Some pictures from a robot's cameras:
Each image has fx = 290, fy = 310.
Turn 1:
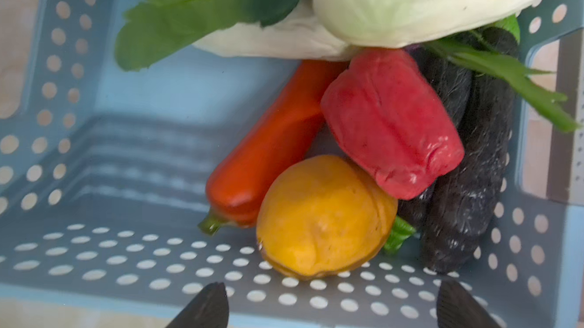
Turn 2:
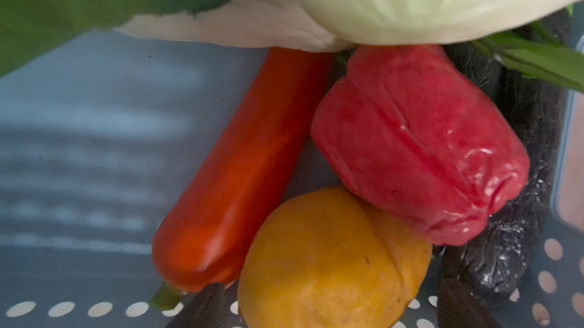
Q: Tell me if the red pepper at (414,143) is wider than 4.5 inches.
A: No.
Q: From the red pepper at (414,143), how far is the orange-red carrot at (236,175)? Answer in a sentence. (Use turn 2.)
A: As the crow flies, the red pepper at (414,143) to the orange-red carrot at (236,175) is 3 inches.
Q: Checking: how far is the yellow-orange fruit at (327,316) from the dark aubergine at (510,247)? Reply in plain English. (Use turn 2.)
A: Straight-line distance, the yellow-orange fruit at (327,316) to the dark aubergine at (510,247): 3 inches.
